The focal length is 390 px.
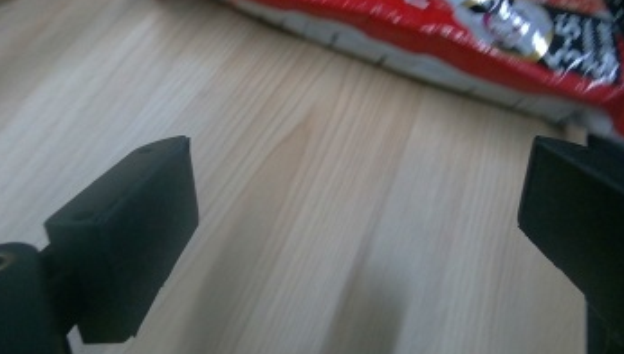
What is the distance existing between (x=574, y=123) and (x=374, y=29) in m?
0.10

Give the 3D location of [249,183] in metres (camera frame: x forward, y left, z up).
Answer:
(0.135, 0.021, -0.002)

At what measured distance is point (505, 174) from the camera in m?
0.16

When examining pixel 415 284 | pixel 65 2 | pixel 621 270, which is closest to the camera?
pixel 621 270

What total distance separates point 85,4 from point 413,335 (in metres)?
0.17

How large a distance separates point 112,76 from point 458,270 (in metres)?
0.14

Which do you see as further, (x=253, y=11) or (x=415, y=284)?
(x=253, y=11)

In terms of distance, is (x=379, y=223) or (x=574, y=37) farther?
(x=574, y=37)

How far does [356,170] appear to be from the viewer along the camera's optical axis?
0.15 m

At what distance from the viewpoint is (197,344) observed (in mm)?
110

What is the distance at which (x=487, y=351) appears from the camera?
12.6 centimetres

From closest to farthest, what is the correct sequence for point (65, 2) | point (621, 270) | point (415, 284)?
point (621, 270) < point (415, 284) < point (65, 2)

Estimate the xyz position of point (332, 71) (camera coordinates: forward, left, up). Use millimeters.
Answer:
(165, -9, 45)

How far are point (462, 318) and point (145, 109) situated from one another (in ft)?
0.43

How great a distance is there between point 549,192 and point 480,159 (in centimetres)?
8.1

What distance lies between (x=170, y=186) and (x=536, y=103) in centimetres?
15.2

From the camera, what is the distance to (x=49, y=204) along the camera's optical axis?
0.387 feet

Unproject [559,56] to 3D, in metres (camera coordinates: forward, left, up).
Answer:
(0.156, -0.103, 0.050)

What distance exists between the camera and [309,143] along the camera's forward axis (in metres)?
0.15

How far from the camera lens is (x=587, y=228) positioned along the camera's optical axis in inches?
2.91

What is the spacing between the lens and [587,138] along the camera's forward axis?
0.18m

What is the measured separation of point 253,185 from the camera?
0.441ft

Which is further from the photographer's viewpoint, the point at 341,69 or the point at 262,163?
the point at 341,69
